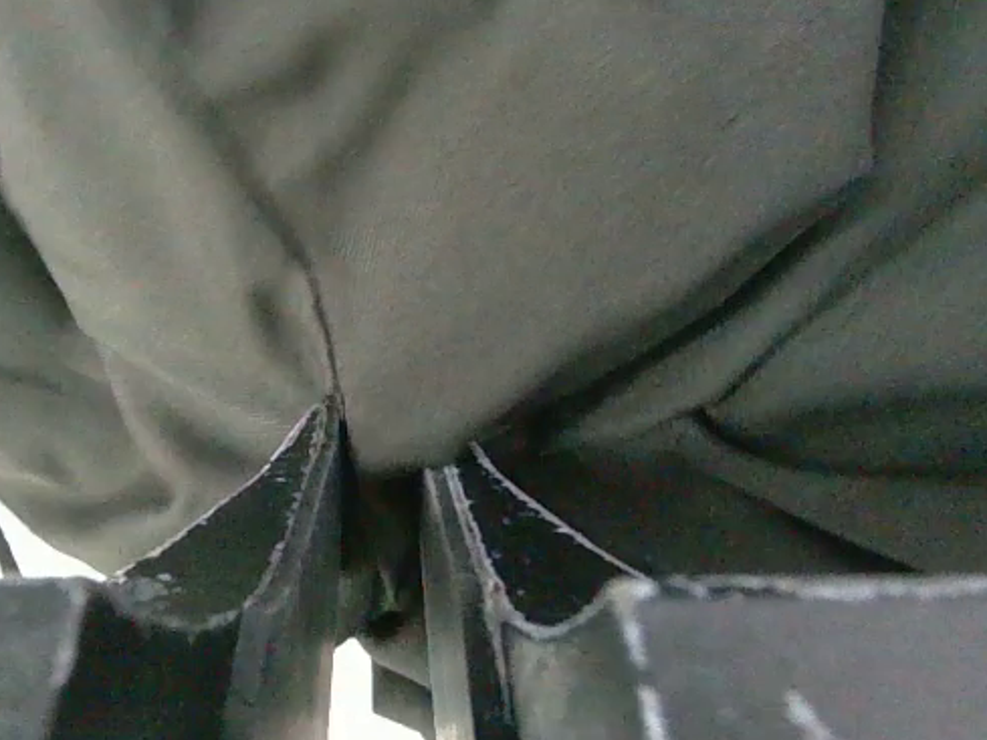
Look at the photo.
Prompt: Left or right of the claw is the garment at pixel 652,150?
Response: right

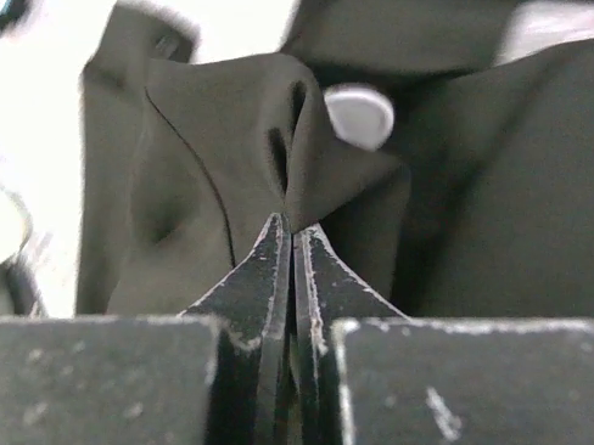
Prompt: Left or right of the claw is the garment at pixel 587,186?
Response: right

